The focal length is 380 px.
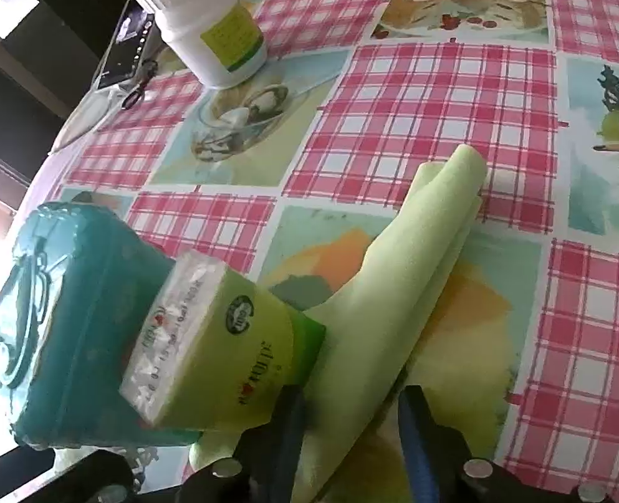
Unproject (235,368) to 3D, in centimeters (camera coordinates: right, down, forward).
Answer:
(-2.1, 3.2, 10.3)

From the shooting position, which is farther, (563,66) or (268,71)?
(268,71)

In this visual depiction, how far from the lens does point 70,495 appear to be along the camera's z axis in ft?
0.248

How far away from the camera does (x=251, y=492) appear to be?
0.233 feet

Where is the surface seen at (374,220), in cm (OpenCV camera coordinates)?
(2.7, -1.3, 15.7)

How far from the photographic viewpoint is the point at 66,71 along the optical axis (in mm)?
641

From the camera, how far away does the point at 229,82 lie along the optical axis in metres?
0.253

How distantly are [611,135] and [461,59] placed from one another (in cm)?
9.2

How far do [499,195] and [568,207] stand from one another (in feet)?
0.095

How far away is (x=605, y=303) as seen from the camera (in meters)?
0.103

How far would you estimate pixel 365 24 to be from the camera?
9.13 inches

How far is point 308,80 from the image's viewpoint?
225 mm

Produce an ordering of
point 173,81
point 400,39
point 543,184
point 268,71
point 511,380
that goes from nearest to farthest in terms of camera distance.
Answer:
point 511,380 → point 543,184 → point 400,39 → point 268,71 → point 173,81

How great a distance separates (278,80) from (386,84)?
0.264 feet

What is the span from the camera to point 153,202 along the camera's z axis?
0.761 feet

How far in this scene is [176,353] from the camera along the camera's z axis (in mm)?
90

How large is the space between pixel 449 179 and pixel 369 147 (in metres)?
0.070

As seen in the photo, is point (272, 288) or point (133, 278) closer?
point (133, 278)

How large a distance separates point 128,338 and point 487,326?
0.117 metres

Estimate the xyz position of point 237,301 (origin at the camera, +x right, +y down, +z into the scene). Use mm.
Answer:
(-19, 13, 98)

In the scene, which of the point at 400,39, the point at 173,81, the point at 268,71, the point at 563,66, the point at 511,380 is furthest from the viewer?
the point at 173,81

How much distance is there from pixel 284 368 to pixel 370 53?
0.190 m
